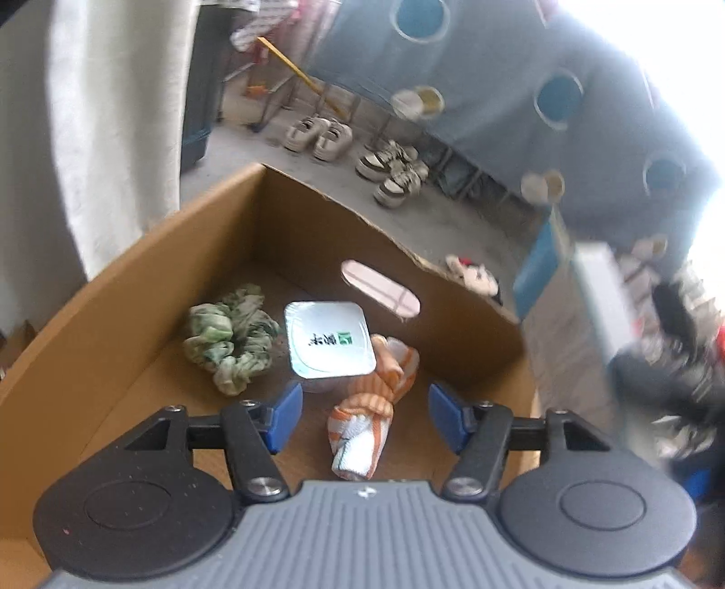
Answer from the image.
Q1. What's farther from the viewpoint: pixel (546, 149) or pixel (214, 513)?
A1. Pixel (546, 149).

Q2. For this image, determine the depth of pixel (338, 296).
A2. 32.6cm.

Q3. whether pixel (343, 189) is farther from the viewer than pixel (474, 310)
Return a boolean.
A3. True

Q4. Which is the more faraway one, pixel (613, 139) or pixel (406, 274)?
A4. Pixel (613, 139).

